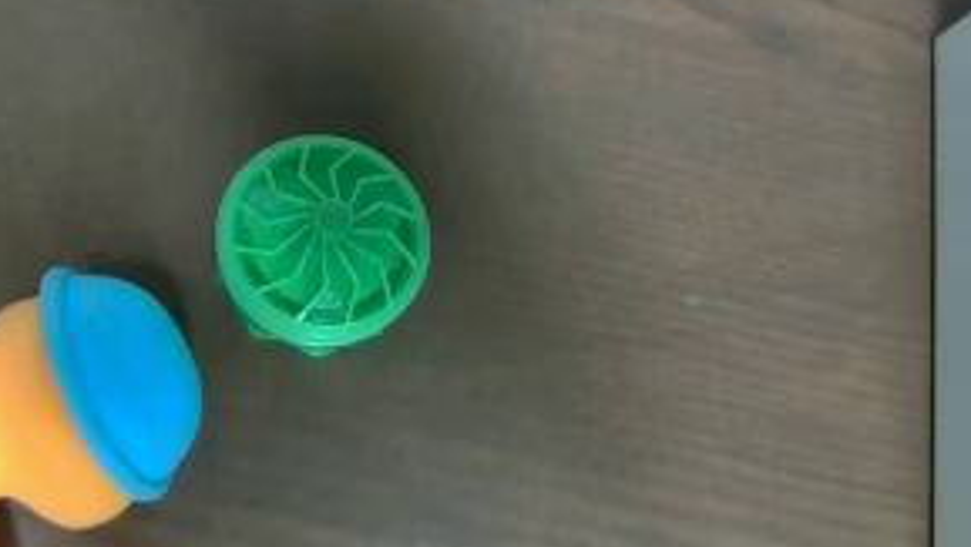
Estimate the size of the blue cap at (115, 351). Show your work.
Physical span ≈ 4.7 cm
Edge pixels: (76, 273), (173, 468)
Apparent span = √((173 - 76)² + (468 - 273)²) = 218 px
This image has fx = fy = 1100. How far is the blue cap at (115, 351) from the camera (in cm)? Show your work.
Depth = focal length × physical span / apparent span = 1100 × 4.7 / 218 = 23.7 cm
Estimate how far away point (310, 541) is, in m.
0.268
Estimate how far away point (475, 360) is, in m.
0.287
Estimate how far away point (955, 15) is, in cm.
34.1
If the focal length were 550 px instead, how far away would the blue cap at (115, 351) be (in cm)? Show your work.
Depth = focal length × physical span / apparent span = 550 × 4.7 / 218 = 11.9 cm
